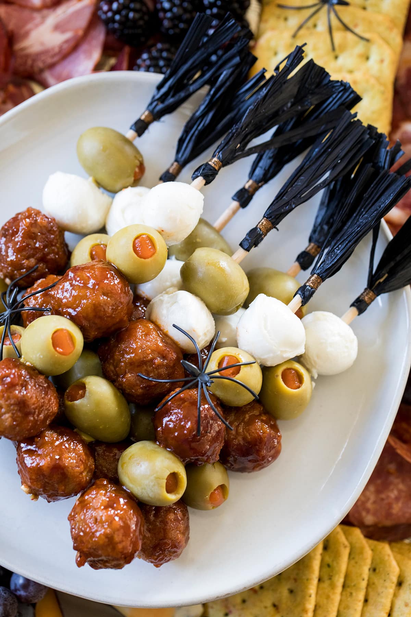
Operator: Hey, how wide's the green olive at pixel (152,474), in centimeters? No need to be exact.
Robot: About 2 centimeters.
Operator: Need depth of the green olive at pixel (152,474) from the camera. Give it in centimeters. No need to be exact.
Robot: About 22 centimeters.
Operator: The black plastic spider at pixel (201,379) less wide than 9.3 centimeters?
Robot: Yes.
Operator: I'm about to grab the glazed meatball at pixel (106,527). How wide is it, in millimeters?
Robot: About 28 millimeters.
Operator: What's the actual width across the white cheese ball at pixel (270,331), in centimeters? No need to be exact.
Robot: About 2 centimeters.
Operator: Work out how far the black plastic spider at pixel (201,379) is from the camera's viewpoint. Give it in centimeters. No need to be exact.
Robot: About 22 centimeters.
